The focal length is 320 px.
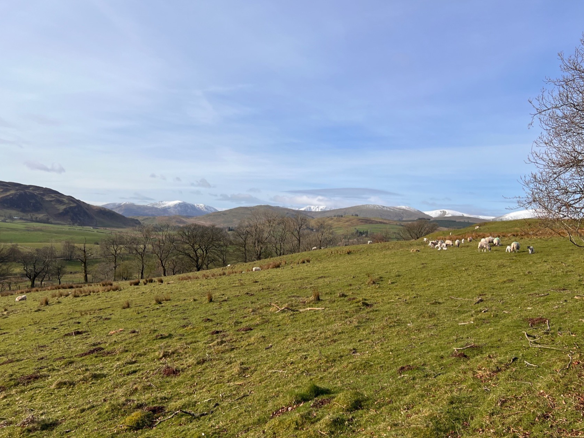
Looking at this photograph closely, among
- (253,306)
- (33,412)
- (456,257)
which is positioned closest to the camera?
(33,412)

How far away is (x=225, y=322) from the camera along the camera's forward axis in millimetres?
18788

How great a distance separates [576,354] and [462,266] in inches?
796

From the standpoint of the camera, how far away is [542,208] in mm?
9323

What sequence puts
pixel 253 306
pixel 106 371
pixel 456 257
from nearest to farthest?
pixel 106 371 → pixel 253 306 → pixel 456 257

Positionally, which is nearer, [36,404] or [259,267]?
[36,404]

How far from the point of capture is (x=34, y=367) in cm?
1417

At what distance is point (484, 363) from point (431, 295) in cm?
1095

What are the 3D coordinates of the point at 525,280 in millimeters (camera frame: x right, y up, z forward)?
(14776, -3905, 20004)

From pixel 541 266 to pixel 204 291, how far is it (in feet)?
90.4

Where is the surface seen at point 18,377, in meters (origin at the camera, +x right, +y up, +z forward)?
(-11.10, -6.45, 13.08)

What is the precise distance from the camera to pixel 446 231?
220 ft

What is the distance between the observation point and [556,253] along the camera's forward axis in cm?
2713

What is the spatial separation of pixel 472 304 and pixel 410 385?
10.1 metres

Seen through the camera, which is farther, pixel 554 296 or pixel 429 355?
pixel 554 296

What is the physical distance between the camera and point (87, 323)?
70.8 ft

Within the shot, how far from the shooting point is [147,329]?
61.5 feet

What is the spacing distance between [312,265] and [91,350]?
2877cm

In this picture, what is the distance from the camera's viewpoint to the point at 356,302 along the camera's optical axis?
19960mm

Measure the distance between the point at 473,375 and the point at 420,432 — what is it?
10.6ft

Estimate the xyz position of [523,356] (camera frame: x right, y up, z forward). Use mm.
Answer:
(6862, -4101, 9389)

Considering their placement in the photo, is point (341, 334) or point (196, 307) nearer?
point (341, 334)

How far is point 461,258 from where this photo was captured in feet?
103
